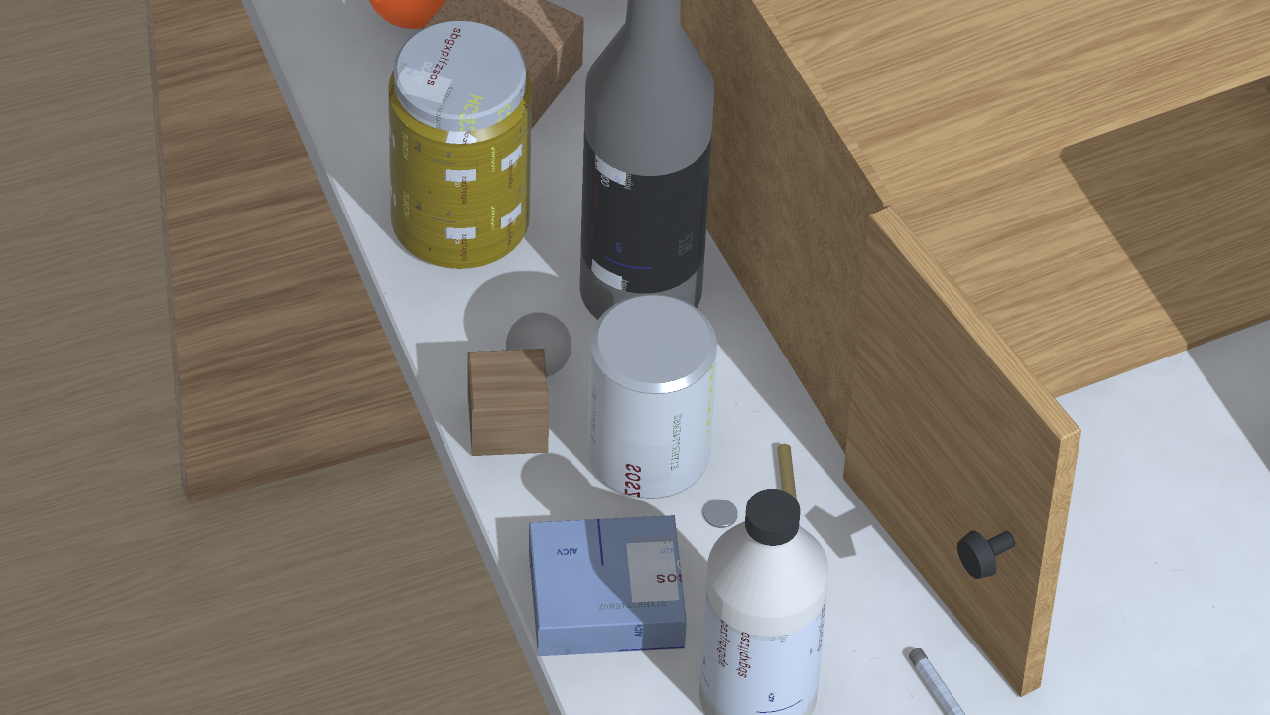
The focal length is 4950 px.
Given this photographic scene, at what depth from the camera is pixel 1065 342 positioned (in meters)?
3.032

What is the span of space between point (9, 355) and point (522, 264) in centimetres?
109.9

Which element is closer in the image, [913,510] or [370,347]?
[913,510]

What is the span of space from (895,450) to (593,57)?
42.3cm

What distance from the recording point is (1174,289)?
10.041 feet

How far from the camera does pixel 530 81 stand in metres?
2.995

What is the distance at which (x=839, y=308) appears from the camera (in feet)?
9.531

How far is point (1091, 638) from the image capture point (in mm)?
2903

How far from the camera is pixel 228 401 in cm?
389.6

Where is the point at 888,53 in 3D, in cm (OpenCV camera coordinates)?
(14.6, -17.5, 284.9)

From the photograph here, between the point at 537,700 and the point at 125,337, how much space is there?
49.5 cm

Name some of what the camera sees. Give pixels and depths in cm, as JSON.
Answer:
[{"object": "block", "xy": [508, 402], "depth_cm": 294.2}, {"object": "coin", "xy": [720, 513], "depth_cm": 295.0}]

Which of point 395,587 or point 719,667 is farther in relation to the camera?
point 395,587

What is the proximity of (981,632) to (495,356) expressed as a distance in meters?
0.337

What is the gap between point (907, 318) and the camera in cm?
278.8

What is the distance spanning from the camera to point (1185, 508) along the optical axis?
2.964 meters

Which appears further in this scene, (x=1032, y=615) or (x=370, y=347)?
(x=370, y=347)

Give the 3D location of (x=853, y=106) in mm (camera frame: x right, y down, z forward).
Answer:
(125, -143, 2823)
